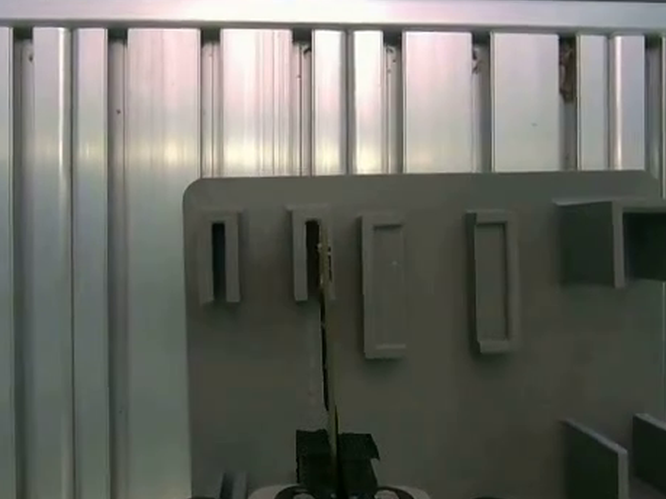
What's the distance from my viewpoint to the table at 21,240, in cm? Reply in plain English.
Estimated at 23.7 cm.
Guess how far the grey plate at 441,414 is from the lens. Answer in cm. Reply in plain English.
The camera is 25.0 cm from the grey plate at 441,414.
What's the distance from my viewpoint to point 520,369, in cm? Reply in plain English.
Around 25.3 cm.
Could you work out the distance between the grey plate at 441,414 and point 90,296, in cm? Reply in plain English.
I'd say 15.8 cm.
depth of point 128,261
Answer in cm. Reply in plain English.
That's 24.0 cm.
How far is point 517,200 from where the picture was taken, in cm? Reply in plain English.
The depth is 25.1 cm.
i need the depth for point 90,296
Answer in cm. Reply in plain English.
23.9 cm, roughly.
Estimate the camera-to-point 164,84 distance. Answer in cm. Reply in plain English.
24.1 cm or so.
